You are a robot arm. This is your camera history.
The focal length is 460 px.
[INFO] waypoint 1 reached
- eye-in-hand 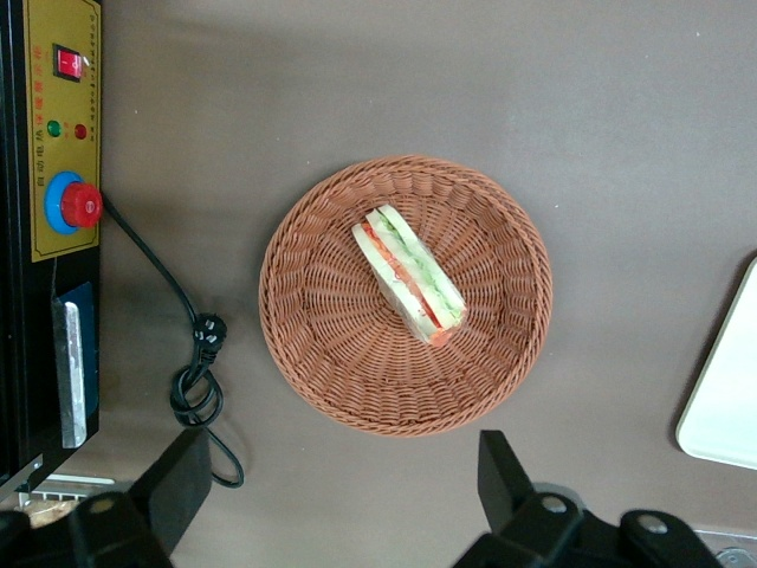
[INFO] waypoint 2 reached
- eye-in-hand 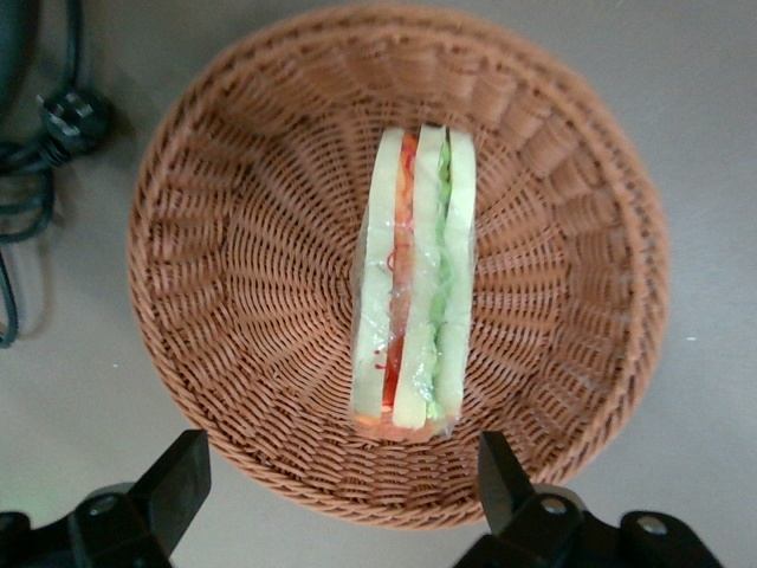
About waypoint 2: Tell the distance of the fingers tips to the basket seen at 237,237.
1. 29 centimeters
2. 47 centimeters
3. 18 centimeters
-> 3
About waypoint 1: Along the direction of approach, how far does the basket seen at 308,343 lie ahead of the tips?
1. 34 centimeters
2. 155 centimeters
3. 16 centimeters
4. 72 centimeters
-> 1
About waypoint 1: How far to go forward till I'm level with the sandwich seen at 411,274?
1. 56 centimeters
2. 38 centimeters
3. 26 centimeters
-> 3
